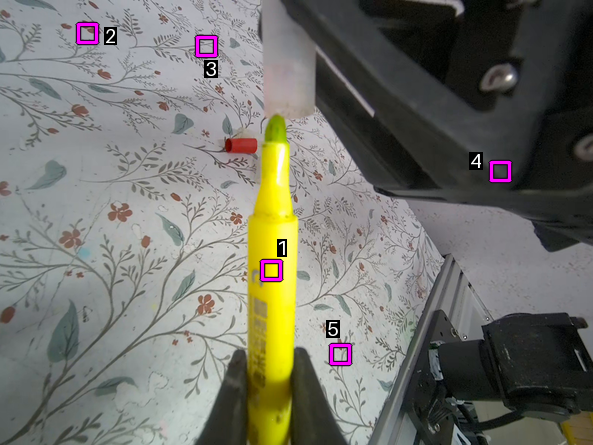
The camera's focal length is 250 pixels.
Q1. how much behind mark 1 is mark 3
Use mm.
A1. 279 millimetres

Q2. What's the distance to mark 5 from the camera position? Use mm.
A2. 272 millimetres

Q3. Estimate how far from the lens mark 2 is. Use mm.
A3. 229 millimetres

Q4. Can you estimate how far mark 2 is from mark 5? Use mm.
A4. 404 millimetres

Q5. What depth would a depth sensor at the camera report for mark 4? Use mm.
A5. 71 millimetres

